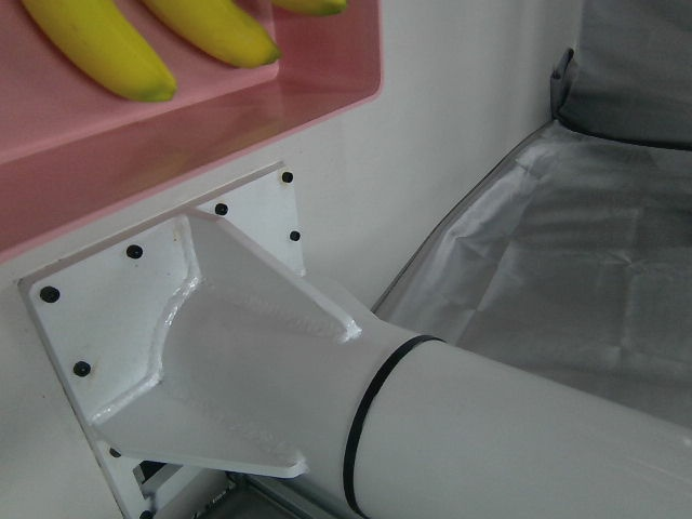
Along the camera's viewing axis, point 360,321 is 13.4 inches out.
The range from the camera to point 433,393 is 11.1 inches.
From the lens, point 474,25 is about 29.1 inches away.
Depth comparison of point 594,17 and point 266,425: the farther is point 594,17.
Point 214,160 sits 10.8 inches from the camera.
